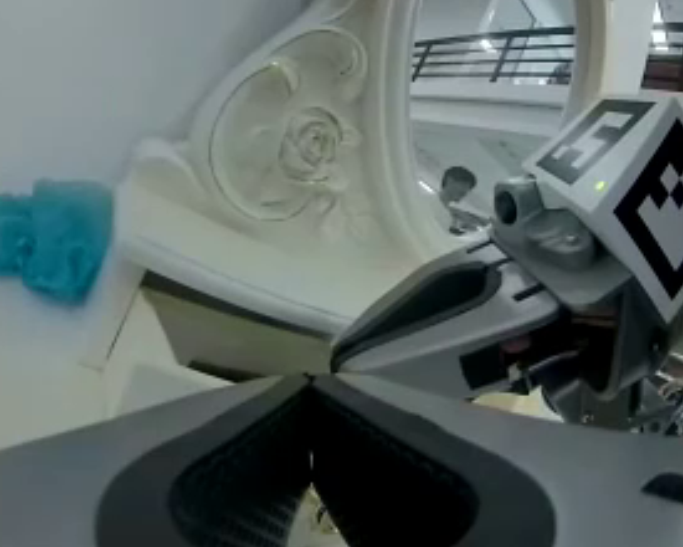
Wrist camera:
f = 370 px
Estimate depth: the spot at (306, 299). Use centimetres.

Looks like 22.8 cm.

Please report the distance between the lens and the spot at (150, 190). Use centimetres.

I'd estimate 25.4 cm.

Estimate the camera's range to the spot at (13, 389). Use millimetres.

Around 221 mm.

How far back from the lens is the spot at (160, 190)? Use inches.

Estimated at 10.2 in.

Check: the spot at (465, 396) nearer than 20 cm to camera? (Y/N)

Y.

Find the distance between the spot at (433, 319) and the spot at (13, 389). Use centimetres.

Roughly 29.1 cm.

